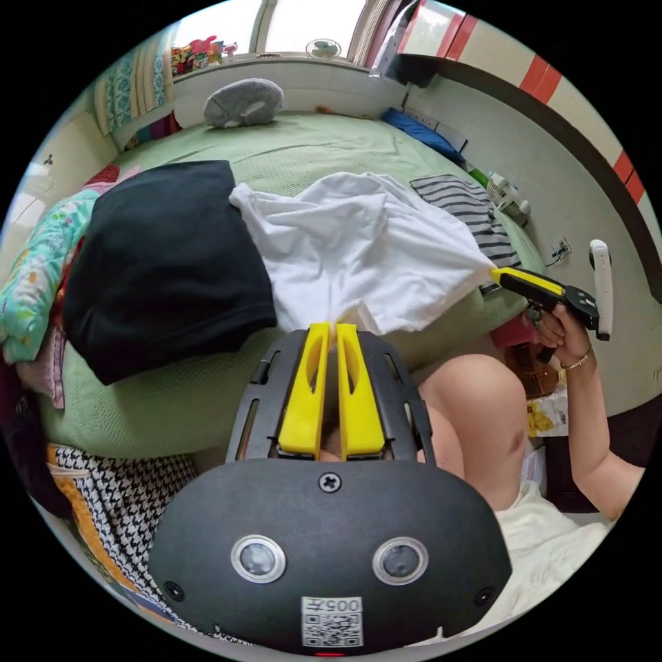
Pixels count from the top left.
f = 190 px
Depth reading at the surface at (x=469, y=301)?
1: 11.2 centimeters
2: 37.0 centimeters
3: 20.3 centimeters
2

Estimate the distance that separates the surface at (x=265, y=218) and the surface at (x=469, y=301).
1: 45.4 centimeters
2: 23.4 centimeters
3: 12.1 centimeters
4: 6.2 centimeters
1

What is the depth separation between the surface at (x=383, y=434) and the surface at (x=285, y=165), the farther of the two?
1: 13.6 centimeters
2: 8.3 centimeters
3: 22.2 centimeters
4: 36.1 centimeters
4

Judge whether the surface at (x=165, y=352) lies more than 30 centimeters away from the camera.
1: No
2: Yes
1

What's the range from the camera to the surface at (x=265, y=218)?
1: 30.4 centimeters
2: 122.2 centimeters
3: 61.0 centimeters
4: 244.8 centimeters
1

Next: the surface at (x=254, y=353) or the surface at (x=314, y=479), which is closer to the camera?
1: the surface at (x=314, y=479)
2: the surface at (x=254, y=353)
1

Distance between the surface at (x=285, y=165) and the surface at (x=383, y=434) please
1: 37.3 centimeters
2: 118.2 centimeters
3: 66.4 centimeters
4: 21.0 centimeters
3

